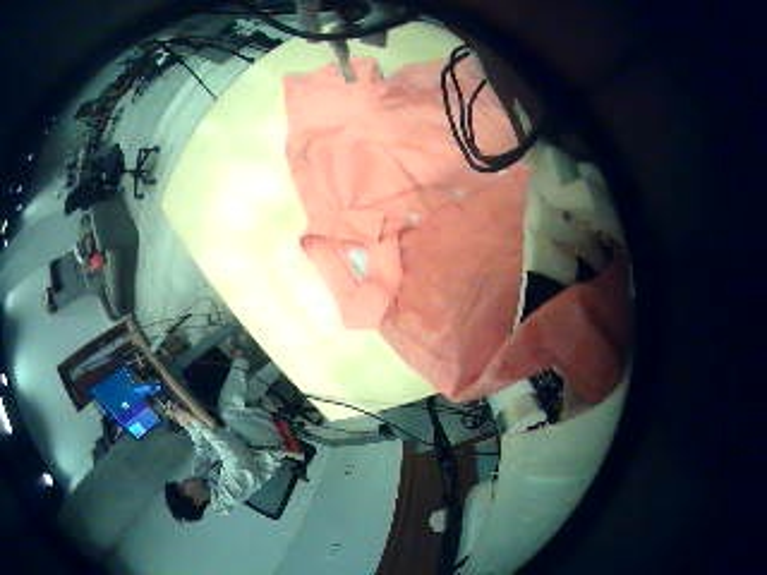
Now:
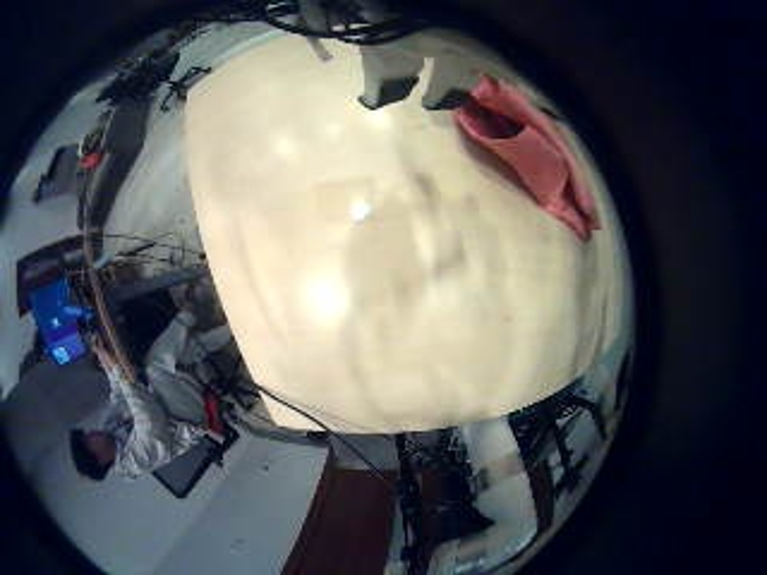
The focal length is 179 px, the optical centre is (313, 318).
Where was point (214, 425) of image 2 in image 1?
[291, 445]
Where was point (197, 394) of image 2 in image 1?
[270, 422]
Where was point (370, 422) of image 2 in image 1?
[393, 398]
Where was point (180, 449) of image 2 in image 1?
[267, 474]
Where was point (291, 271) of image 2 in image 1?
[296, 318]
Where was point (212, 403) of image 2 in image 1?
[284, 427]
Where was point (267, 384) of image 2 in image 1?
[313, 392]
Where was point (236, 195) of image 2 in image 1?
[244, 282]
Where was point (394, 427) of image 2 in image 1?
[413, 397]
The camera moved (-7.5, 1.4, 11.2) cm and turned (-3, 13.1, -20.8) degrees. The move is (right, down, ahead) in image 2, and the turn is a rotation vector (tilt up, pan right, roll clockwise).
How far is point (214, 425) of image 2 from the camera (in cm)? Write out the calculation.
Match in image 1: (291, 445)
Lens distortion: too large to triangulate
Estimated depth ≈ 90.2 cm
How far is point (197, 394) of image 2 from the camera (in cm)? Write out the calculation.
Match in image 1: (270, 422)
Lens distortion: too large to triangulate
Estimated depth ≈ 82.8 cm
